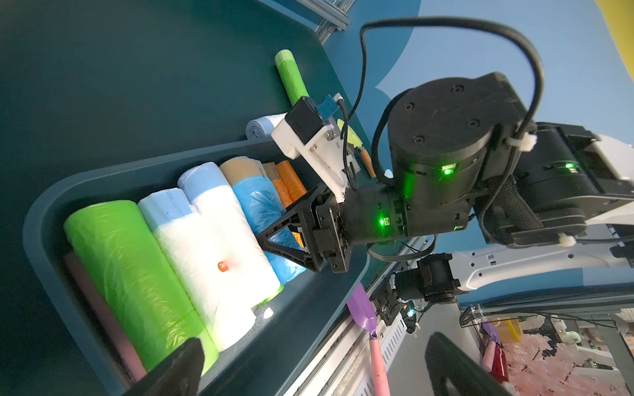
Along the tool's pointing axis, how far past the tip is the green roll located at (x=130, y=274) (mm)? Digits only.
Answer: 62
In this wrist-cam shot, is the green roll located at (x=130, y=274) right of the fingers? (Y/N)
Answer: N
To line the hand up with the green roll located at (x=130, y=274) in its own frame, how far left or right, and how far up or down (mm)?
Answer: left by 131 and down by 21
